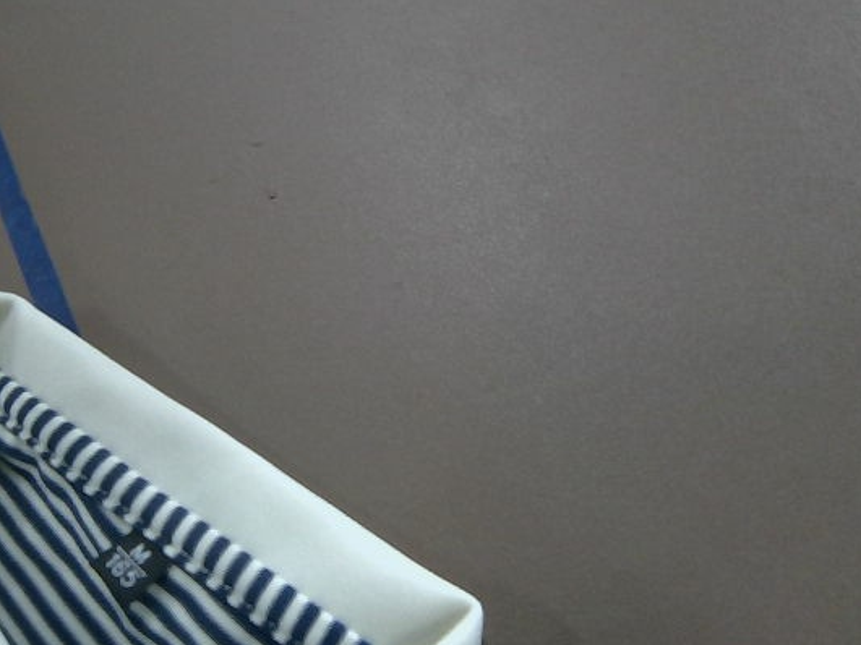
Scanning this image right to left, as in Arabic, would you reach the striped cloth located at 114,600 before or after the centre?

After.

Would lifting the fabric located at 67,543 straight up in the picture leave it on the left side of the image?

Yes.

